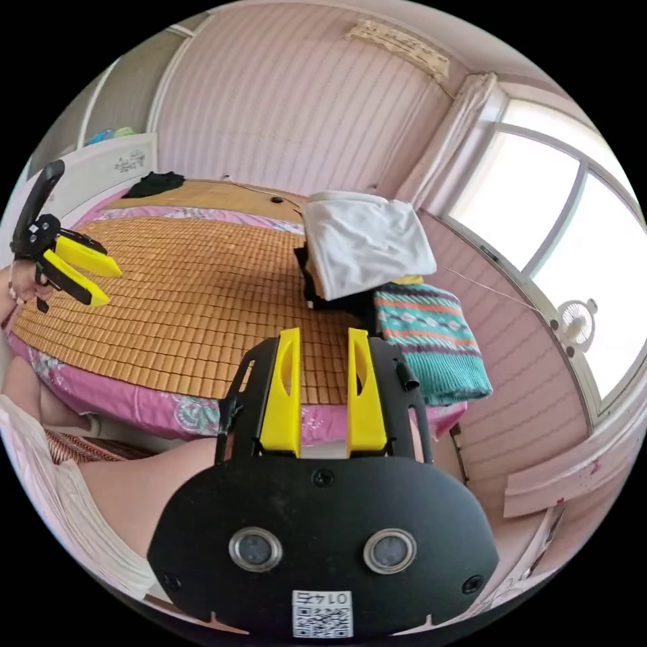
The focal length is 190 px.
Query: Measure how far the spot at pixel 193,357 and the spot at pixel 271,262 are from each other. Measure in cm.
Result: 45.1 centimeters
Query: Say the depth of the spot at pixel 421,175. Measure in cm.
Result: 126.4 centimeters
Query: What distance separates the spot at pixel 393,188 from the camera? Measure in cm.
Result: 160.8 centimeters
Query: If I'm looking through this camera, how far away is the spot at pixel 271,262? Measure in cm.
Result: 66.3 centimeters
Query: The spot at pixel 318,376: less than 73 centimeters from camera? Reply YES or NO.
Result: YES
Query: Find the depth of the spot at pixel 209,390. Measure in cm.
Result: 32.0 centimeters
